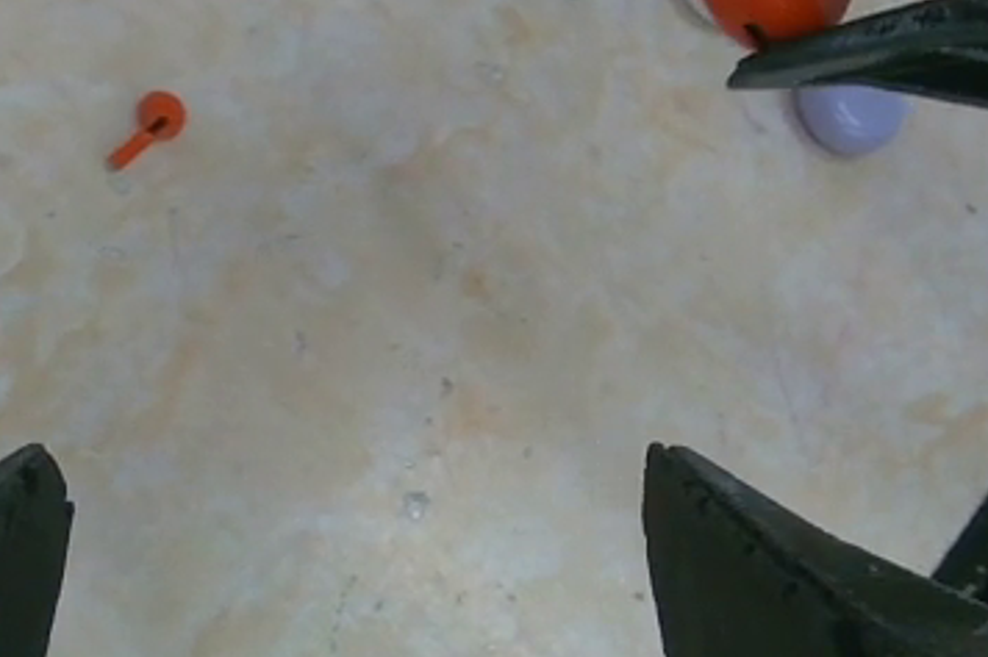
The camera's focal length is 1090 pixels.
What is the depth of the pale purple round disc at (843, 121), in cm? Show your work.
Physical size ≈ 4.4 cm
Endpoints: (800, 121), (903, 121)
Size in pixels = 903 - 800 = 103 px
Depth = focal length · physical size / size in pixels = 1090 · 4.4 / 103 = 46.6 cm
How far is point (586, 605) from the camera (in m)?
0.38
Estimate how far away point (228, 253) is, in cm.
36.4
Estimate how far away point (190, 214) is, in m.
0.36
